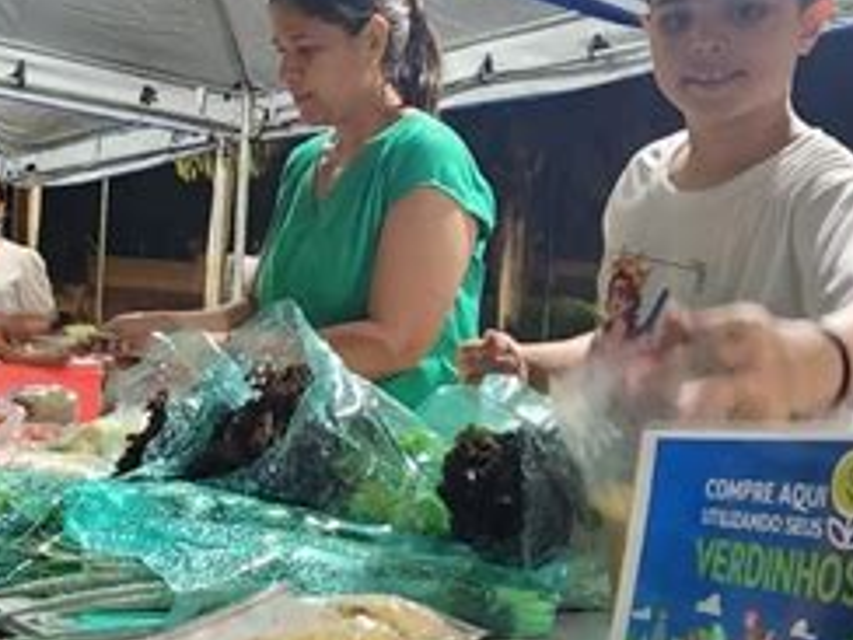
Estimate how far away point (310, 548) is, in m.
0.93
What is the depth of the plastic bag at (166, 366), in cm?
141.4
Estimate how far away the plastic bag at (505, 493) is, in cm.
95.7
